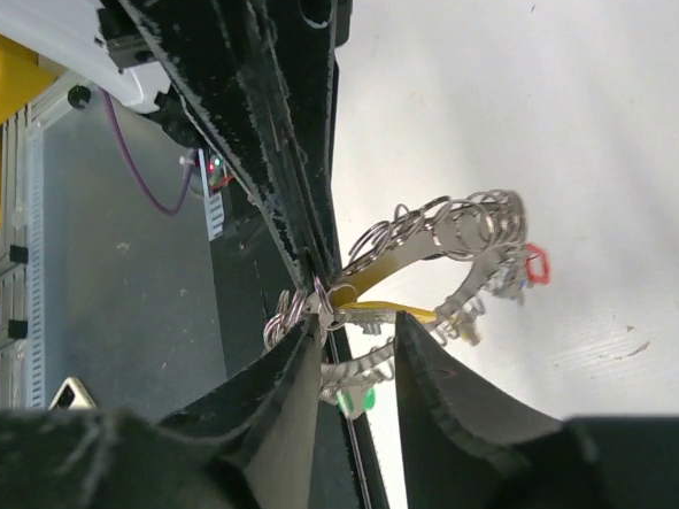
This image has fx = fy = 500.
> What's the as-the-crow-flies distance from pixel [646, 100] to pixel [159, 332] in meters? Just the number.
0.566
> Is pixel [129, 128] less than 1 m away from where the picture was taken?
Yes
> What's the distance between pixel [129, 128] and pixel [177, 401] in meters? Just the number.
0.412
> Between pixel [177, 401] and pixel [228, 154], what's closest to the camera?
pixel [228, 154]
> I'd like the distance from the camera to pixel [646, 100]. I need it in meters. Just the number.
0.389
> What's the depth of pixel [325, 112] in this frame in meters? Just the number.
0.126
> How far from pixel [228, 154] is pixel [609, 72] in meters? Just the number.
0.400
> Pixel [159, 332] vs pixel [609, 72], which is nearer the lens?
pixel [609, 72]
